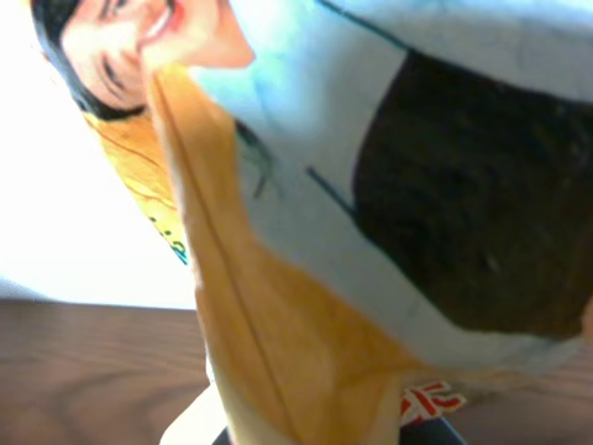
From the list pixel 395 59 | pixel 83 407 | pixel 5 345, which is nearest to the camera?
pixel 395 59

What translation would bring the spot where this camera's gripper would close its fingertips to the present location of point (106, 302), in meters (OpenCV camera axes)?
(-0.211, 0.052, 0.352)

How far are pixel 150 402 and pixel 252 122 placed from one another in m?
0.370

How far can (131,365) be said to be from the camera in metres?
0.388

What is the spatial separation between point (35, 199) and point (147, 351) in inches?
6.67

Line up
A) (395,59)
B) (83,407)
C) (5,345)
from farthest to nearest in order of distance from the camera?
(5,345)
(83,407)
(395,59)

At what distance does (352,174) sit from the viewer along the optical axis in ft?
0.172

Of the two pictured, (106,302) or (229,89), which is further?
(106,302)

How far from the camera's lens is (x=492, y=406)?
29.8 centimetres

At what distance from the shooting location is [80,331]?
1.406ft

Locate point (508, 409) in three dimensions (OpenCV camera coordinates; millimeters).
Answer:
(162, 143, 294)

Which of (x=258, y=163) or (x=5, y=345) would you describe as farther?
(x=5, y=345)

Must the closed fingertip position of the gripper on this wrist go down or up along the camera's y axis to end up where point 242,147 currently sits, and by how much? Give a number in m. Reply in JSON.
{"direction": "up", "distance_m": 0.044}

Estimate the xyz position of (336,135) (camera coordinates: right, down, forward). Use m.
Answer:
(0.005, -0.011, 0.051)

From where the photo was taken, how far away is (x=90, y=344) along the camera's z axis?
0.415m

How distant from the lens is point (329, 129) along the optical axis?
5.1 centimetres

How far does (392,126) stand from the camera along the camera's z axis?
0.051 metres

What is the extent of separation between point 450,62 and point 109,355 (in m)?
0.432

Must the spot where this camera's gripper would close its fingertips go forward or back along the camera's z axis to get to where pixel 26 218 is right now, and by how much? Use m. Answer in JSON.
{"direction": "forward", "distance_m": 0.263}

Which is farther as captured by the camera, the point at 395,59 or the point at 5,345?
the point at 5,345

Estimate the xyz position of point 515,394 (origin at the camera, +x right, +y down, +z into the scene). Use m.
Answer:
(0.171, 0.134, 0.300)

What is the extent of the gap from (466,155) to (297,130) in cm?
2.2

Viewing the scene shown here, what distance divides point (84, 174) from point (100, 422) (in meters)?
0.212

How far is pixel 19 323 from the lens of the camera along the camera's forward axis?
0.455 m

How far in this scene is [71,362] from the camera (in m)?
0.403

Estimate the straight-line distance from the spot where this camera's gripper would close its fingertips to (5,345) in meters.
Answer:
0.469

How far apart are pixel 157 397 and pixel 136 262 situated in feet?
0.397
